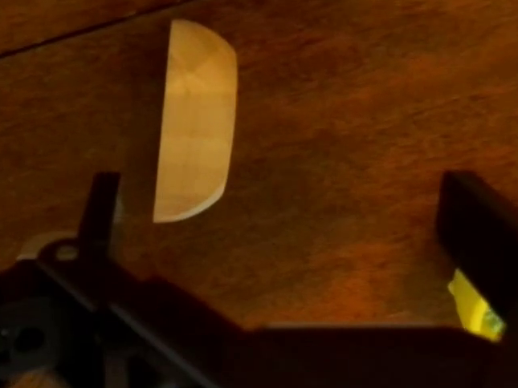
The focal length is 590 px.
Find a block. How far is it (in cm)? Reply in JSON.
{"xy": [196, 125], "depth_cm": 18.2}
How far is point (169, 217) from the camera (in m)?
0.196
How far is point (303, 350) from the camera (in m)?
0.087
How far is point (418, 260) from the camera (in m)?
0.236
